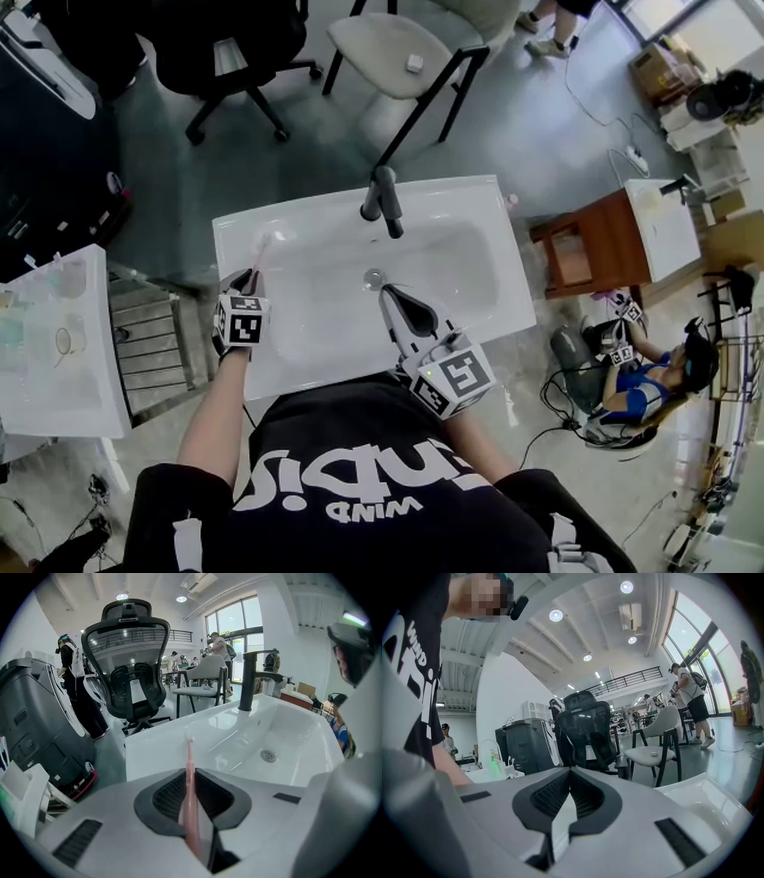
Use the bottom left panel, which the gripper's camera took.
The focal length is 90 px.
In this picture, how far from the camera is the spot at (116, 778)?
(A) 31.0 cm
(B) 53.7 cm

(B) 53.7 cm

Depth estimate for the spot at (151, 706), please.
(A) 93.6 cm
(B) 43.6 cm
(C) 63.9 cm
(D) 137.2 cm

(C) 63.9 cm

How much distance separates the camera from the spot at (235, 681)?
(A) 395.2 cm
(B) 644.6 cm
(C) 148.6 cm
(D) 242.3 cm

(A) 395.2 cm

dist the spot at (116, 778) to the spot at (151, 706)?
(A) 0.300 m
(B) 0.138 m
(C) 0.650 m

(C) 0.650 m

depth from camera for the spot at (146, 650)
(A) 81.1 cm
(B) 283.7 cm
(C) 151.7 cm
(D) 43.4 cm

(D) 43.4 cm

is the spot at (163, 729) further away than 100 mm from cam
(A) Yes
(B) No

(A) Yes

